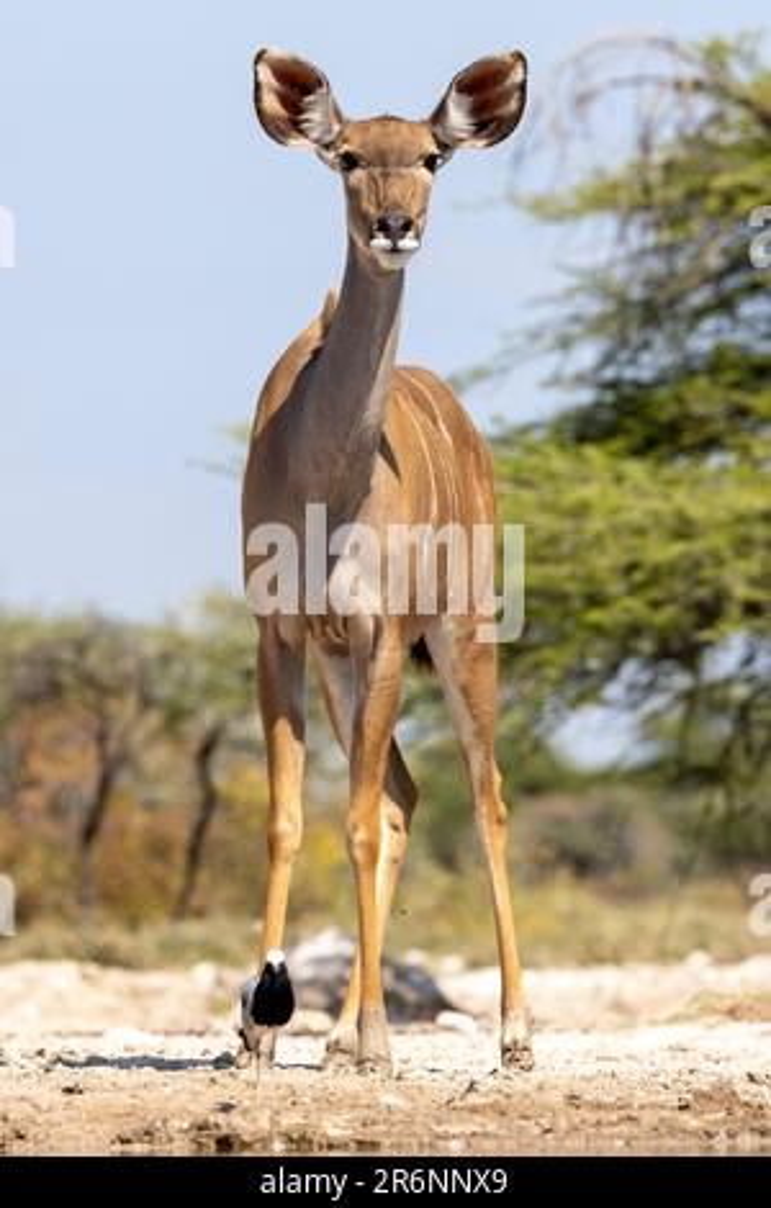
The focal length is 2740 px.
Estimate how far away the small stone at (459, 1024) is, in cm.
1212.5
